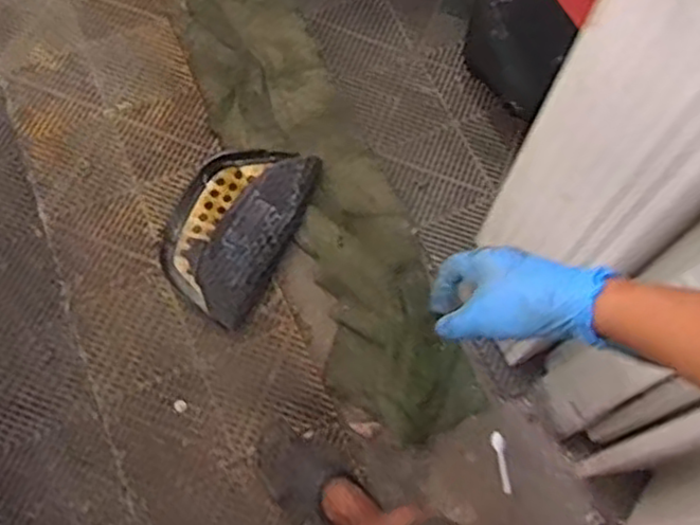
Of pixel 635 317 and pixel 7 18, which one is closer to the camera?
pixel 635 317

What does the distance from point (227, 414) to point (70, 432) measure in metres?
0.289

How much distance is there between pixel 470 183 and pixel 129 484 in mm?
904

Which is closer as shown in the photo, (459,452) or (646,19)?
(646,19)

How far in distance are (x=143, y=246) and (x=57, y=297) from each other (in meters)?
0.195

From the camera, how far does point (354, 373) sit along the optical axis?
1413 mm

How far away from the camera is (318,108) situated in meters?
1.671

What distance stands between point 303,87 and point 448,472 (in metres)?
0.900

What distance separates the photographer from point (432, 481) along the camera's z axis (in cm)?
137.6

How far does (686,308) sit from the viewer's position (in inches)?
19.52

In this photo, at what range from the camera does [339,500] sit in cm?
123.9

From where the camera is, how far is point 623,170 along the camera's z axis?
81.4 cm

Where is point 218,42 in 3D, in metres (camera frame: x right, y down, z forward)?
(-0.306, -0.512, 1.732)

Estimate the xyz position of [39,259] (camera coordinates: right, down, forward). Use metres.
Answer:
(-0.628, -0.005, 1.504)

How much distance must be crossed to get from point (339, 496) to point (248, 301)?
1.416ft

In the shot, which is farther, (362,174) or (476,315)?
(362,174)

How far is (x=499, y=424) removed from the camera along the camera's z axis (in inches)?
55.29

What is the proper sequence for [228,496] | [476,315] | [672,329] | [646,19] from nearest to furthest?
[672,329], [476,315], [646,19], [228,496]

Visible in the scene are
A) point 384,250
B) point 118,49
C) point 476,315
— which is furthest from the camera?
point 118,49

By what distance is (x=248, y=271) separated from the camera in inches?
58.49

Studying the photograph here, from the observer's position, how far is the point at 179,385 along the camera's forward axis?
55.95 inches

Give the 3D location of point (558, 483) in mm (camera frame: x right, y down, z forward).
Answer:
(384, 407, 1371)

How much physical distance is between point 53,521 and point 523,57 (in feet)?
4.153
